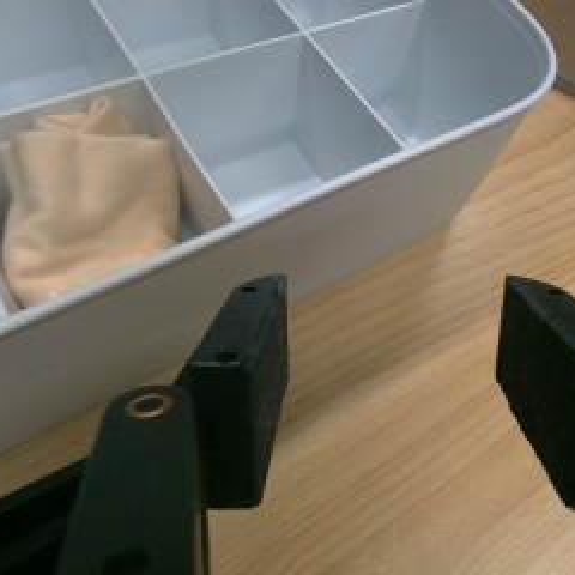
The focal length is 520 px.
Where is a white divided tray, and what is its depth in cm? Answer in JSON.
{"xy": [377, 204], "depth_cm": 15.6}
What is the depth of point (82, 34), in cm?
21.3
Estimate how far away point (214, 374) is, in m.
0.072
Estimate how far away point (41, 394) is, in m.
0.135
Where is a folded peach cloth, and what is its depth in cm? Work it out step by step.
Pixel: (82, 200)
Edge pixels: (4, 224), (173, 157)
Size in pixels = sqrt((173 - 4)^2 + (224 - 157)^2) = 182 px
Real size: about 5.3 cm
Distance from the camera = focal length * real size / size in pixels = 520 * 5.3 / 182 = 15.1 cm
